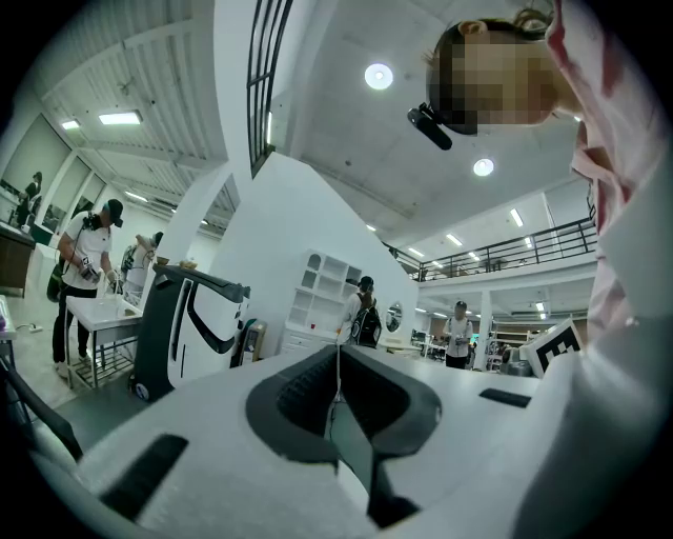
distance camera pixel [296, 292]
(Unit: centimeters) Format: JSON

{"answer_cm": 217.2}

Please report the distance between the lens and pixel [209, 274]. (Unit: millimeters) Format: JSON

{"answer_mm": 1937}

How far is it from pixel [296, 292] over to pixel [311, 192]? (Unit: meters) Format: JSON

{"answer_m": 1.840}

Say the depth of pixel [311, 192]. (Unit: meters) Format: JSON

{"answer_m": 2.752}

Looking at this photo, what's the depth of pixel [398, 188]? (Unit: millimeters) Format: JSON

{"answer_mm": 5574}

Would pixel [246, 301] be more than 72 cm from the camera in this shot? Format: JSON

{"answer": true}

